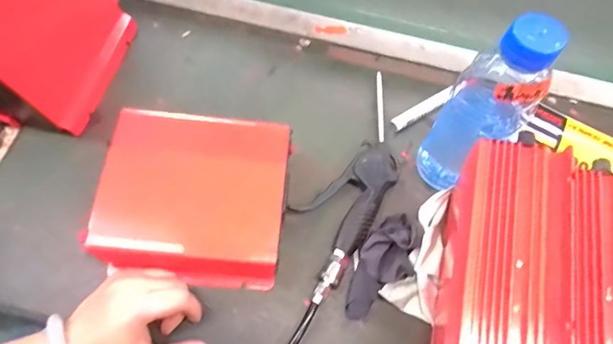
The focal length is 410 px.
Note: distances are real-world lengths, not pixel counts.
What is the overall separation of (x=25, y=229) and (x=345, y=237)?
322 mm

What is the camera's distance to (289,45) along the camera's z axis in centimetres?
53.1

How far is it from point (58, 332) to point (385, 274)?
0.299 meters

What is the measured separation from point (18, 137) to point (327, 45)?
0.375m

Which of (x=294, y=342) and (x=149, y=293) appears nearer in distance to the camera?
(x=149, y=293)

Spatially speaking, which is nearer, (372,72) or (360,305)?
(360,305)

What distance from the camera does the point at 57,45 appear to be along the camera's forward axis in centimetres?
47.5

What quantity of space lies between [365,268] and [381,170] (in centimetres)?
10.9

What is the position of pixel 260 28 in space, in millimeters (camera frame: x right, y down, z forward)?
(-60, -189, 539)

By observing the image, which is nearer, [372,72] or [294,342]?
[294,342]

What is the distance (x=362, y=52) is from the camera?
0.532 metres

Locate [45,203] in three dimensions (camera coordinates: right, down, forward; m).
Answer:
(-0.268, 0.033, 0.422)

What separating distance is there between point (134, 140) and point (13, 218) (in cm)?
16.1

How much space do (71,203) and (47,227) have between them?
0.102 ft

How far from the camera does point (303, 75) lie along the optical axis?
0.516 m

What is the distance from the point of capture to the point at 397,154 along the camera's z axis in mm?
479

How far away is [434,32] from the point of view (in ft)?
1.987

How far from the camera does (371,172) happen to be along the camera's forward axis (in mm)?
449

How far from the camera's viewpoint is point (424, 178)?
1.541ft

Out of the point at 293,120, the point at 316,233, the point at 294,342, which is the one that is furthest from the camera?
the point at 293,120

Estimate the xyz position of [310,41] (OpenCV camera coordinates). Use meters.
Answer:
(0.005, -0.171, 0.537)

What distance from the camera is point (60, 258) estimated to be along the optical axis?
0.406m

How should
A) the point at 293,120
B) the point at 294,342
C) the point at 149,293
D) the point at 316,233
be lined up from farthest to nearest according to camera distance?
the point at 293,120 → the point at 316,233 → the point at 294,342 → the point at 149,293
